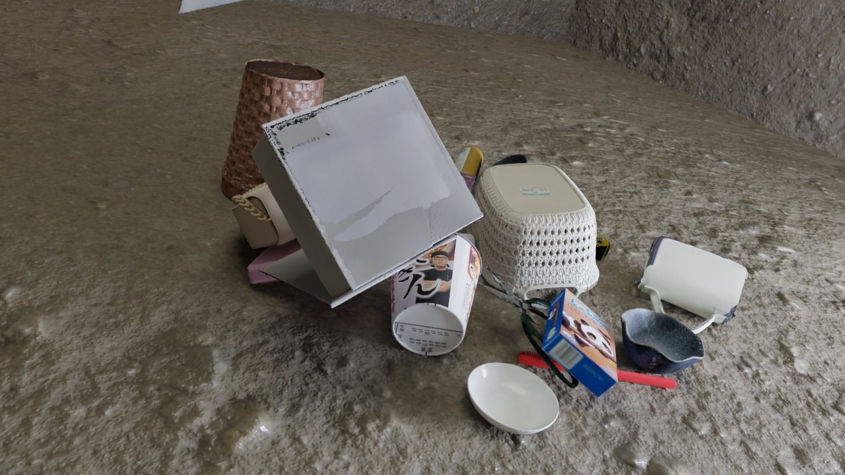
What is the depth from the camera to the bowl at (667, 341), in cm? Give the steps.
Edge pixels: (623, 343), (702, 343)
True span parallel to the image plane ≈ 10.7 cm
Span in the image = 702 − 623 = 79 px
Focal length ≈ 610 px
Depth = focal length × true span / span in the image = 610 × 10.7 / 79 = 82.6 cm
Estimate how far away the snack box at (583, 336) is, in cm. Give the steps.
Edge pixels: (548, 314), (617, 377)
True span parallel to the image plane ≈ 11.7 cm
Span in the image = √((617 − 548)² + (377 − 314)²) = 93 px
Depth = focal length × true span / span in the image = 610 × 11.7 / 93 = 76.7 cm
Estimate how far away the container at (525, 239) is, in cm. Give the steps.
Edge pixels: (526, 163), (526, 298)
True span parallel to the image plane ≈ 21.4 cm
Span in the image = 298 − 163 = 135 px
Depth = focal length × true span / span in the image = 610 × 21.4 / 135 = 96.7 cm
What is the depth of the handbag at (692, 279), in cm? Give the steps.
Edge pixels: (644, 268), (737, 305)
True span parallel to the image plane ≈ 16.0 cm
Span in the image = √((737 − 644)² + (305 − 268)²) = 100 px
Depth = focal length × true span / span in the image = 610 × 16.0 / 100 = 97.6 cm
